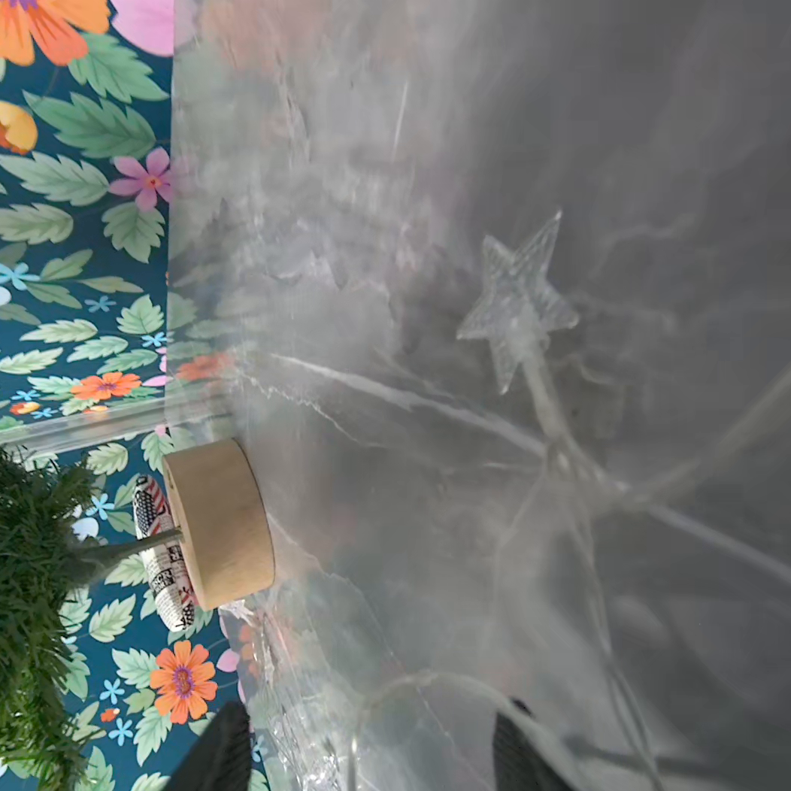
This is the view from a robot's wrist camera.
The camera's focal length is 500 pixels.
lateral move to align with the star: right 3.4 centimetres
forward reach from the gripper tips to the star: 4.5 centimetres
